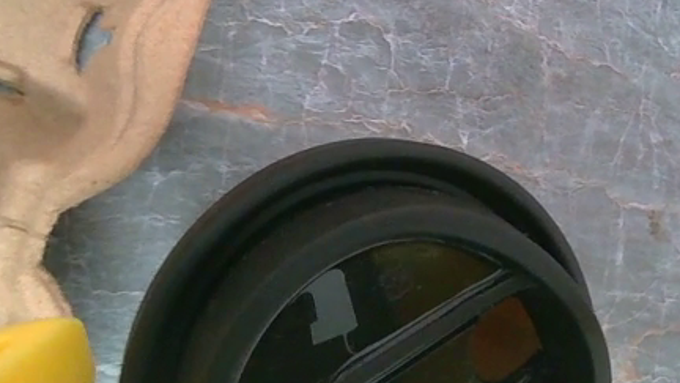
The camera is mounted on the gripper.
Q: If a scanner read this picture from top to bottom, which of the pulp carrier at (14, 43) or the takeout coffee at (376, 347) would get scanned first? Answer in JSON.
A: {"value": "the pulp carrier"}
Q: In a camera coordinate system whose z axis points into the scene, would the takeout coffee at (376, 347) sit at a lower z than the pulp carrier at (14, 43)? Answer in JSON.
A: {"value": "yes"}
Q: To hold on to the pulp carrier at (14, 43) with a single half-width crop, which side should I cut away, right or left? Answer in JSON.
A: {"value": "right"}
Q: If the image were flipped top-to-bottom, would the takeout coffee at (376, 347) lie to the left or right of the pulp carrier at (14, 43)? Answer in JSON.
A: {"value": "right"}
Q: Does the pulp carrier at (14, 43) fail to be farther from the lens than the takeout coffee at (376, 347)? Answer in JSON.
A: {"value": "no"}
